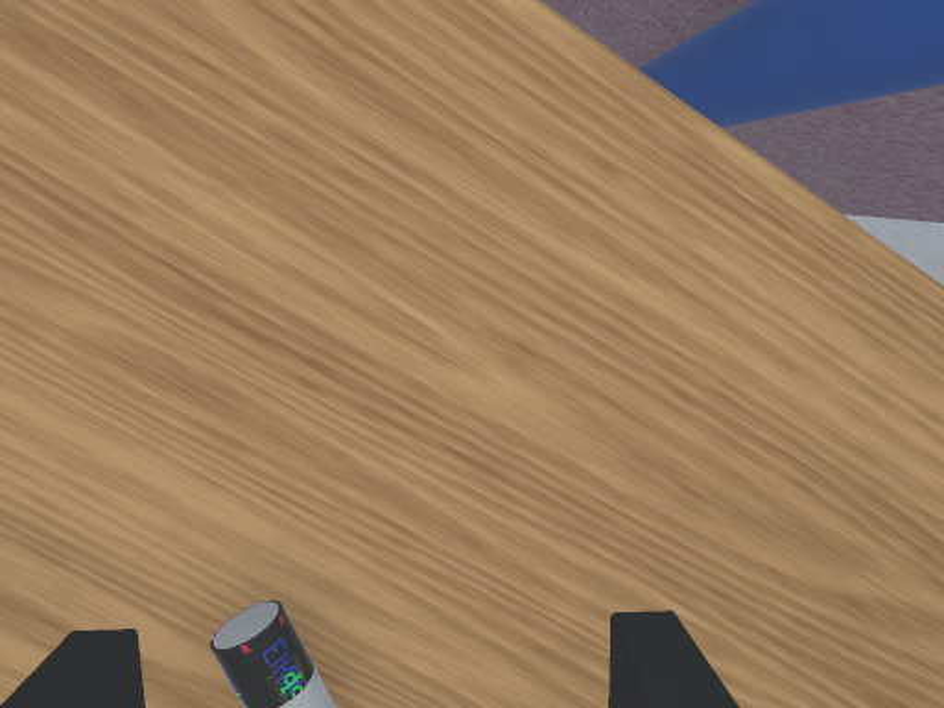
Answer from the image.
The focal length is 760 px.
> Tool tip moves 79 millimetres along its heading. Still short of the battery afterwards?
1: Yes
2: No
1
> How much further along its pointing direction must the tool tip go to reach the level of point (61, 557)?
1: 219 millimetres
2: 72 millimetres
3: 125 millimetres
1
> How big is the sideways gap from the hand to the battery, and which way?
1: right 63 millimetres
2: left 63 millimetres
2
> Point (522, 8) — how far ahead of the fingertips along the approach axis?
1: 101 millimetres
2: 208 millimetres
2
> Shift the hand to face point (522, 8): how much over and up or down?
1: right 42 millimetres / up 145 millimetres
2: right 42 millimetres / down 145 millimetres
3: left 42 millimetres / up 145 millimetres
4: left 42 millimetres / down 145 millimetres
1
